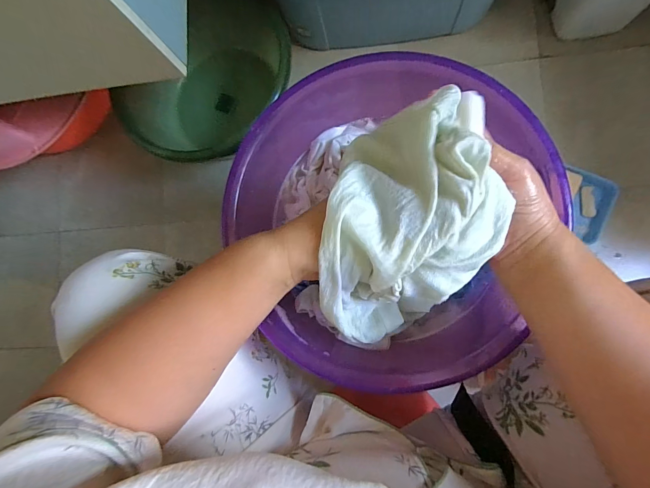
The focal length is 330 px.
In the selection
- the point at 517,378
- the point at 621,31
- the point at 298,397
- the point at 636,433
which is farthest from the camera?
the point at 621,31

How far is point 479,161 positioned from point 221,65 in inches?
31.27

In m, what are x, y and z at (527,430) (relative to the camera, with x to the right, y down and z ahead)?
(0.192, 0.177, 0.316)

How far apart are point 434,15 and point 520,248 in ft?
2.105

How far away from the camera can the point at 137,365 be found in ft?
0.808

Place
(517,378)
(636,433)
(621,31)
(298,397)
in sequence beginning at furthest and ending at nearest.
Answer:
(621,31)
(298,397)
(517,378)
(636,433)

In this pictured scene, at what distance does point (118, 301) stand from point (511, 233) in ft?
1.129

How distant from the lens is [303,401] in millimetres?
415

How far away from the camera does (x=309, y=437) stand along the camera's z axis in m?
0.370

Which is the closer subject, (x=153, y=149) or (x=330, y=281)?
(x=330, y=281)

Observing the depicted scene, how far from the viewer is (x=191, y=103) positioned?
32.35 inches

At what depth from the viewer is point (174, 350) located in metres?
0.253

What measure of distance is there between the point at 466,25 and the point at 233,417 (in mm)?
864

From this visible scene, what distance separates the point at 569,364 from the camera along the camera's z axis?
24.1 centimetres

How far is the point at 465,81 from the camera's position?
349mm

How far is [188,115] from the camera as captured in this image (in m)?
0.824

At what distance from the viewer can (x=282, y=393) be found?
40.5cm

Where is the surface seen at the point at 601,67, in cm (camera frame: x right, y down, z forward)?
(57.8, -36.9, 69.6)

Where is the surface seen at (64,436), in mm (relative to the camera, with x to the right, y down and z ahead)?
(-157, 116, 201)

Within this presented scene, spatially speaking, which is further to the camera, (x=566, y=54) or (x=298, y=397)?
(x=566, y=54)

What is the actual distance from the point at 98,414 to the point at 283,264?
16.6cm

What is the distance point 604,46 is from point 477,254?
0.780 meters

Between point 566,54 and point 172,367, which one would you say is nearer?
point 172,367
